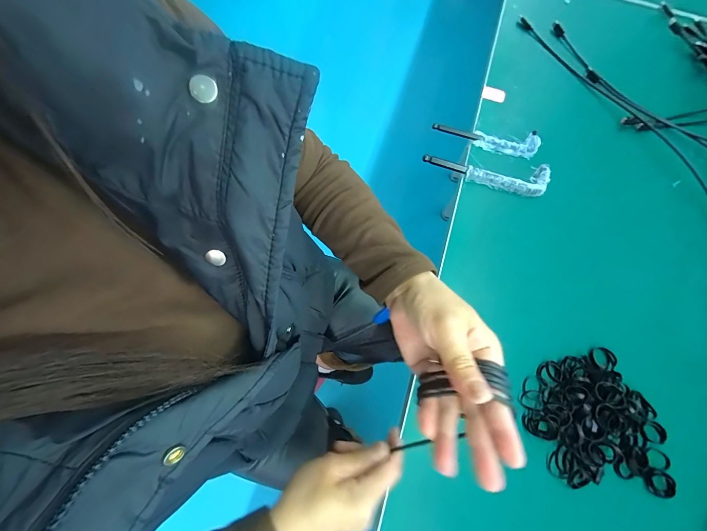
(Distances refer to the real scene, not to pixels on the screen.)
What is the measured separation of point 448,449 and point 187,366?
0.182 meters

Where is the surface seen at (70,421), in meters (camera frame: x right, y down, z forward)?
(-0.134, 0.074, 0.145)

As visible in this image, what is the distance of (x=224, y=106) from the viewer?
0.133 meters

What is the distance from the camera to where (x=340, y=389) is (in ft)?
2.858

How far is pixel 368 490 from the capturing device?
0.859 ft

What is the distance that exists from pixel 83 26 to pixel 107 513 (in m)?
0.201

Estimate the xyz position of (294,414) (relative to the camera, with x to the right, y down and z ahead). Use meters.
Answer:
(-0.087, 0.218, 0.449)

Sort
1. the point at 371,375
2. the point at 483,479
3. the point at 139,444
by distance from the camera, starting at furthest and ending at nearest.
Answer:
the point at 371,375 > the point at 483,479 > the point at 139,444

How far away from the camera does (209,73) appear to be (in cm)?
12.8

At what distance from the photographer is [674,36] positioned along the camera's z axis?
0.538 m

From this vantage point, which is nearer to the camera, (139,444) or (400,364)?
(139,444)

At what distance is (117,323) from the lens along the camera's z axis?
0.523ft

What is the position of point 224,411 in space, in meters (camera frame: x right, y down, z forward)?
(-0.079, 0.089, 0.187)

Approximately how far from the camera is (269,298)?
0.169 metres

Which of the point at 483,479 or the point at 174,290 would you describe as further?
the point at 483,479

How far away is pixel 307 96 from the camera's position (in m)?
0.138

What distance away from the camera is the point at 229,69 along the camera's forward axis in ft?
0.424

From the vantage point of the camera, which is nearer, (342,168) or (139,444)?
(139,444)

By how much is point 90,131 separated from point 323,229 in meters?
0.239

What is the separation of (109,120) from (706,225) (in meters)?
0.681

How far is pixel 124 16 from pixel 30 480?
186 millimetres

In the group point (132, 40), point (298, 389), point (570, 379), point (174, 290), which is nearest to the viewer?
point (132, 40)

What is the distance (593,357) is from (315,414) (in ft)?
1.424
